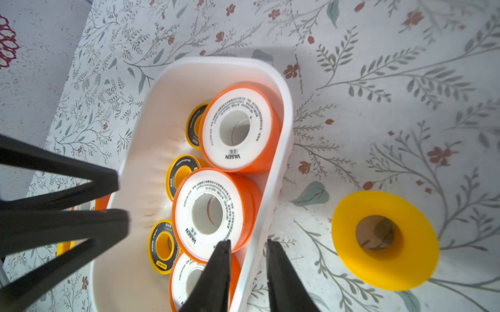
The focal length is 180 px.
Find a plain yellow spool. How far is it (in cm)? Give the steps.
Position in the image: (352, 229)
Opposite edges: (366, 283), (402, 198)
Apparent size = √((402 − 366)² + (283 − 198)²) = 92 px
Actual size ≈ 5.8 cm
Depth = focal length × actual size / apparent size = 180 × 5.8 / 92 = 11.3 cm
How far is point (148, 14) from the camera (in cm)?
35.0
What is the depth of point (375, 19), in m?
0.167
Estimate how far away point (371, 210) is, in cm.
12.1
